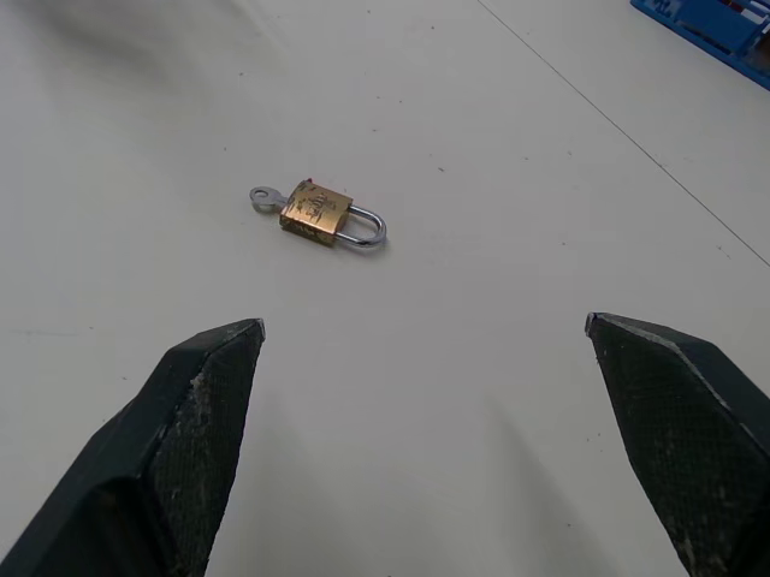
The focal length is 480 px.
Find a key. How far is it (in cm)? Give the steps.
Position in the image: (266, 196)
Edge pixels: (249, 192), (282, 208)
Size in the image = sqrt((282 - 249)**2 + (208 - 192)**2) = 37 px
True size ~ 1.5 cm
Depth = focal length * true size / size in the image = 480 * 1.5 / 37 = 19.5 cm
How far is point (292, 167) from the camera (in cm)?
21.2
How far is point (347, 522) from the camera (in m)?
0.121
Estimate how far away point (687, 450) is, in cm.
6.9
